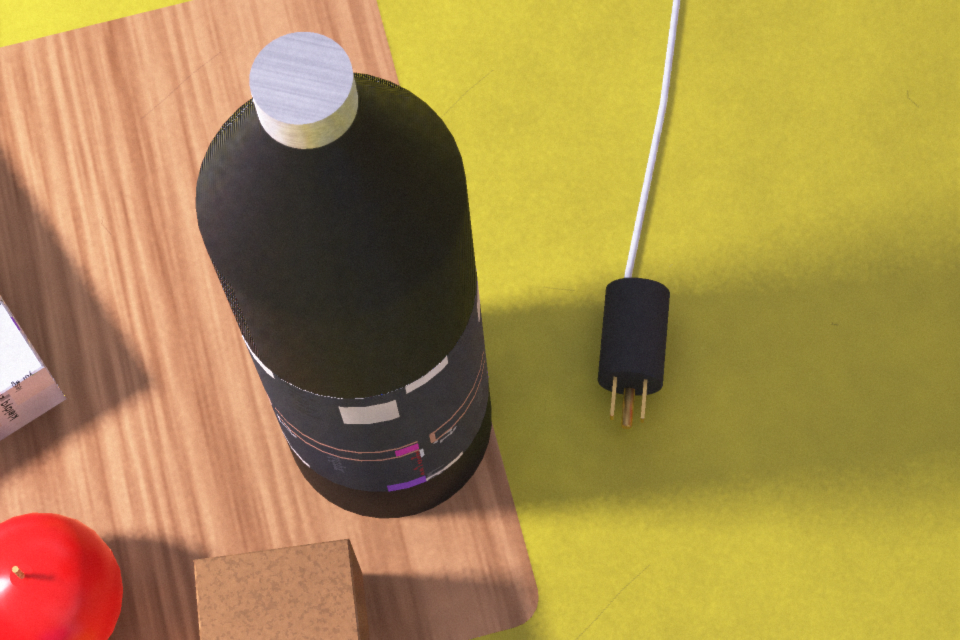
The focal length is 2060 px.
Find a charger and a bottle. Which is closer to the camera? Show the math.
Charger: at (633, 342), depth ~ 85.8 cm
Bottle: at (352, 277), depth ~ 64.0 cm
Compare the depths: 64.0 < 85.8
Closer: bottle
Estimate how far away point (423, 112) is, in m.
0.66
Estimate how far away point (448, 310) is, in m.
0.69
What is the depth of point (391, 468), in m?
0.80
